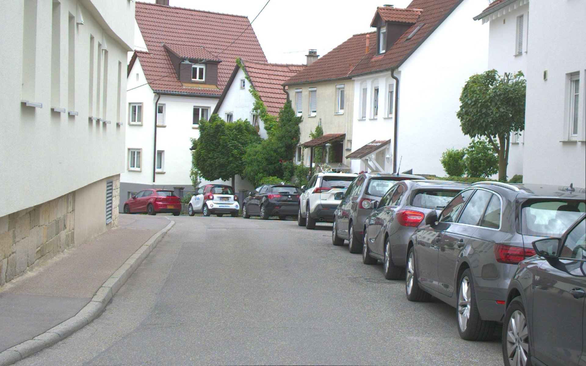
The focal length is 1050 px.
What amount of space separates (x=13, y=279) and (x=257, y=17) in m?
63.2

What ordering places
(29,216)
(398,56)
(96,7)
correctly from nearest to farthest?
(29,216) < (96,7) < (398,56)

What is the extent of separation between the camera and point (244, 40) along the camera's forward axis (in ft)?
235

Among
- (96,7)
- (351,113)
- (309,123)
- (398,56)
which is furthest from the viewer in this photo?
(309,123)

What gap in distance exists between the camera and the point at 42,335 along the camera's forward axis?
9006mm

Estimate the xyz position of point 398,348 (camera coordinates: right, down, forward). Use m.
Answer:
(0.91, 1.44, 8.91)

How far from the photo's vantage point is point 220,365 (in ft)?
26.3

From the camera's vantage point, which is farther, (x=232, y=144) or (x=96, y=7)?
(x=232, y=144)

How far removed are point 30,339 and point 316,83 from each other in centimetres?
4154

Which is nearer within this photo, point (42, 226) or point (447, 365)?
point (447, 365)

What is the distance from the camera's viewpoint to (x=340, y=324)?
33.4 ft

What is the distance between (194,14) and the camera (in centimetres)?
6995

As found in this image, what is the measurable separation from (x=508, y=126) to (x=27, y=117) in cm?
1779

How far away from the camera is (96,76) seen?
699 inches

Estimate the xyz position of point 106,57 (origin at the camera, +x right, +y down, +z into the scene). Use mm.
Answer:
(-3505, -2293, 19850)

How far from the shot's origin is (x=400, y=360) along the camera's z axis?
8.38 meters

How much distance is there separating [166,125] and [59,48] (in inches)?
2002

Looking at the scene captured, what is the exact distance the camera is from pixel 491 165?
103 feet

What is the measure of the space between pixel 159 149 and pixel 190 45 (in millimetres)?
7789

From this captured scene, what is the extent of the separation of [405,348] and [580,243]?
273 cm

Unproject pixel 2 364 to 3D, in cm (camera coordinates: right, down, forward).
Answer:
(-213, 136, 774)

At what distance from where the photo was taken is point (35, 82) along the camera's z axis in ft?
40.2

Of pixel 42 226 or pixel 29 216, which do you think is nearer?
pixel 29 216
